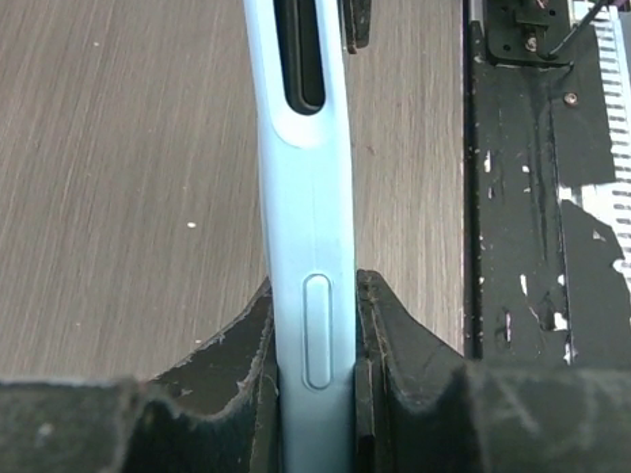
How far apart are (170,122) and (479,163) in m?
0.232

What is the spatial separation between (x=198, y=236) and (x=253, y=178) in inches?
2.24

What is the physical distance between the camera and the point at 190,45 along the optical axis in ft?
1.509

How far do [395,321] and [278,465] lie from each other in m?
0.031

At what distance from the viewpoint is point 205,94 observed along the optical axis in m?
0.446

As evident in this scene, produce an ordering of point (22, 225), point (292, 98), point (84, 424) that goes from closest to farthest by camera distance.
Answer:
point (84, 424) → point (292, 98) → point (22, 225)

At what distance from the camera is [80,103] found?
0.441 meters

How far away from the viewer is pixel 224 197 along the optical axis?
0.418 m

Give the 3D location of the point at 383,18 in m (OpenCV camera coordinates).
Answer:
(0.056, -0.181, 0.473)

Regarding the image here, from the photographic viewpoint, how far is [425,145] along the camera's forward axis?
1.430 feet

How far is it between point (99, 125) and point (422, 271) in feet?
0.848

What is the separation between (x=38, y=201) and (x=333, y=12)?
1.296 ft

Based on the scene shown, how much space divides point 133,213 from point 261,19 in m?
0.362

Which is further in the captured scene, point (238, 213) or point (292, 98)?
point (238, 213)

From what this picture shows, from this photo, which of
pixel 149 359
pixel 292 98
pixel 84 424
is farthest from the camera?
pixel 149 359

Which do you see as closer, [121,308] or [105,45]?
[121,308]

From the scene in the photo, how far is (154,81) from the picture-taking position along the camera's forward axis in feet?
1.472

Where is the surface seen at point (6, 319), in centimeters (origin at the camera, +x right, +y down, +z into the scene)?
(-19.9, 5.3, 38.7)

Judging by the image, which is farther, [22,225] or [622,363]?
[22,225]

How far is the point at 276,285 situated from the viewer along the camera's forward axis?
0.082 metres

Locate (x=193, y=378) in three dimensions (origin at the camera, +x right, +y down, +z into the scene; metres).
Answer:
(-0.016, 0.019, 0.080)

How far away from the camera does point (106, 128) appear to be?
43.4 centimetres

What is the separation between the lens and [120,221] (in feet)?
1.347
